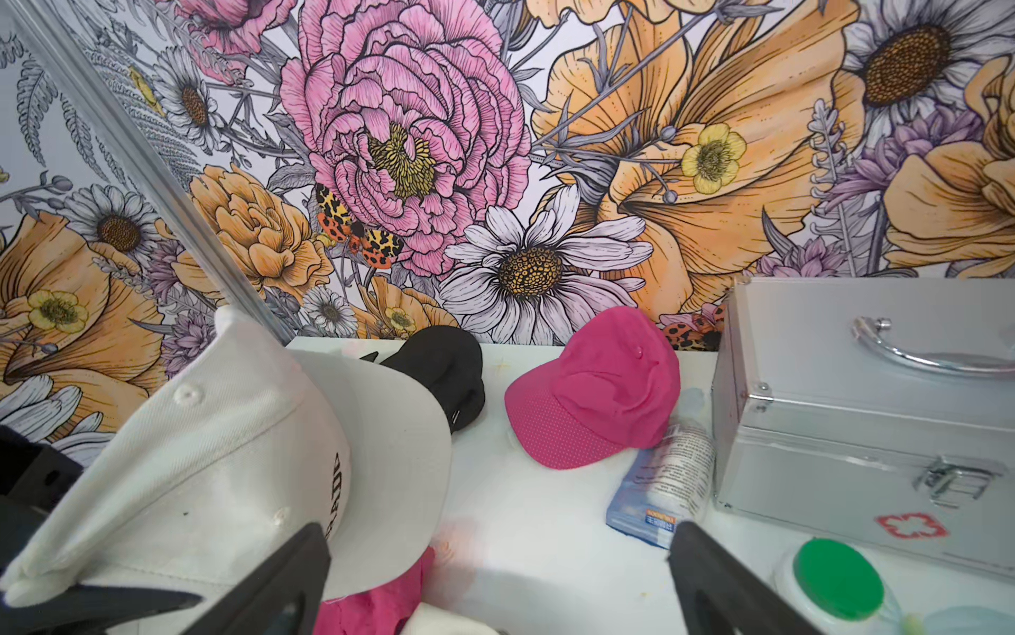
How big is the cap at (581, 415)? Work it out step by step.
Real size ≈ 20.1 cm
Edge pixels: (531, 456), (669, 345)
Size in pixels = √((669 − 531)² + (456 − 345)²) = 177 px
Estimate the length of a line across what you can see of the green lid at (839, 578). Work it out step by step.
Real size ≈ 4.2 cm
Edge pixels: (816, 604), (861, 554)
Size in pixels = √((861 − 816)² + (604 − 554)²) = 67 px
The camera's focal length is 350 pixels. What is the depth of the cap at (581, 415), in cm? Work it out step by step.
Depth = focal length × real size / size in pixels = 350 × 20.1 / 177 = 39.7 cm
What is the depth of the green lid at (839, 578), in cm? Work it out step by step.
Depth = focal length × real size / size in pixels = 350 × 4.2 / 67 = 21.9 cm
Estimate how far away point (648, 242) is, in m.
0.456
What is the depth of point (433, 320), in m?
0.637
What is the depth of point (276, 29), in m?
0.418
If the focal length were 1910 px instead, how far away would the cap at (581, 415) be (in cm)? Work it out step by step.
Depth = focal length × real size / size in pixels = 1910 × 20.1 / 177 = 216.9 cm
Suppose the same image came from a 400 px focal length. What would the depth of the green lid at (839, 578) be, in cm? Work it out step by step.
Depth = focal length × real size / size in pixels = 400 × 4.2 / 67 = 25.1 cm
